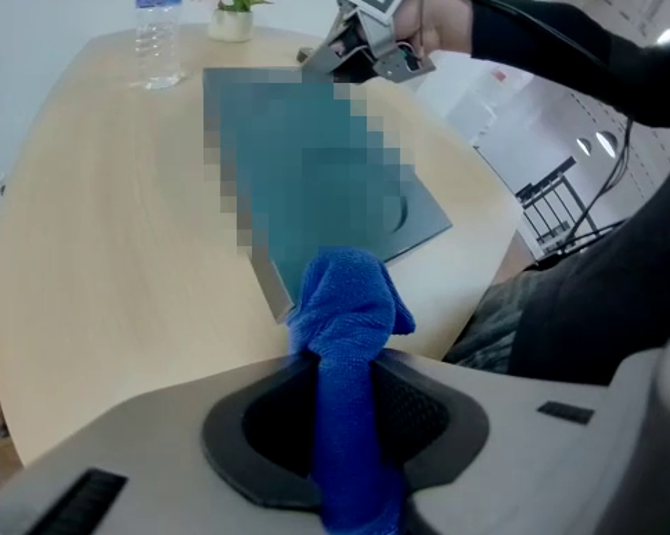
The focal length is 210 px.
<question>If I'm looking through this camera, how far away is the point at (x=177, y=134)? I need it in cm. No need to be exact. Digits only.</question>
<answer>17</answer>
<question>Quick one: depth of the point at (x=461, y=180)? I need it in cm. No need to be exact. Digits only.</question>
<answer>38</answer>
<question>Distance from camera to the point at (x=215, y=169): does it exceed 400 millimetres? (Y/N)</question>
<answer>N.</answer>
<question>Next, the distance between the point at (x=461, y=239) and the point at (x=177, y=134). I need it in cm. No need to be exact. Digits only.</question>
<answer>40</answer>
